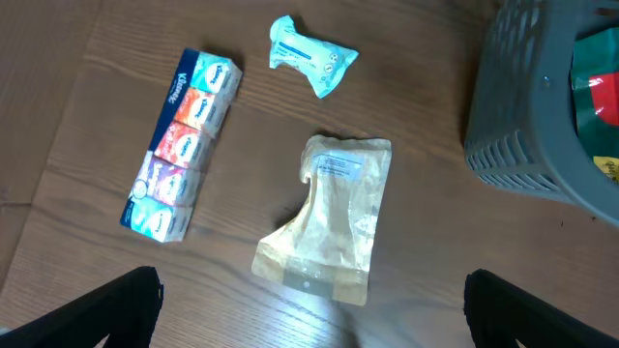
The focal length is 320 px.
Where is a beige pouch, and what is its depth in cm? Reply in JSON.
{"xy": [329, 217], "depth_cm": 41.1}
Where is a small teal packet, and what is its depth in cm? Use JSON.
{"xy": [311, 56], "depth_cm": 42.9}
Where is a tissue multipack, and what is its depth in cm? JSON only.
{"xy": [184, 145], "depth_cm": 42.4}
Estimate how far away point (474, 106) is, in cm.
38.8
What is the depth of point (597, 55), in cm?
36.1
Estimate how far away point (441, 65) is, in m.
0.448
